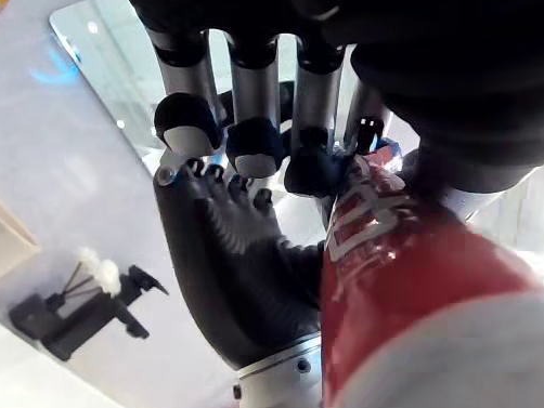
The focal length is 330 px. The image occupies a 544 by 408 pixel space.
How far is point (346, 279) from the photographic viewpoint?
0.09 meters

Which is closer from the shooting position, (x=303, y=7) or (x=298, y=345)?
(x=303, y=7)

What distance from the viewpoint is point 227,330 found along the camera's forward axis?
16.2 centimetres

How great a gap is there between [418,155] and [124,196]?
820 mm

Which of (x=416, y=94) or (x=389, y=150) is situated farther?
(x=389, y=150)

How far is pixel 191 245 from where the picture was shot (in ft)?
0.54

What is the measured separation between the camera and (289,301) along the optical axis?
172 millimetres

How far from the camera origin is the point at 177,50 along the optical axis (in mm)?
100

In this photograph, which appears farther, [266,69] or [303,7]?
[266,69]

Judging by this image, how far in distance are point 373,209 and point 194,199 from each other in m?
0.10

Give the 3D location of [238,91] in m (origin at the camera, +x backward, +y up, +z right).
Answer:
(-0.127, 0.042, -0.012)

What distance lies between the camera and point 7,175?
710 mm

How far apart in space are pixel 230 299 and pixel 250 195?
0.239 feet

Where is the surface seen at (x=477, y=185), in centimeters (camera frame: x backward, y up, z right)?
(-8.7, 0.5, 5.6)

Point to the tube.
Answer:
[414, 314]

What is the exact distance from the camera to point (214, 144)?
0.12 m

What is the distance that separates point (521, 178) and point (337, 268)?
0.05 metres

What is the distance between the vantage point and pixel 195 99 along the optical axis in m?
0.11
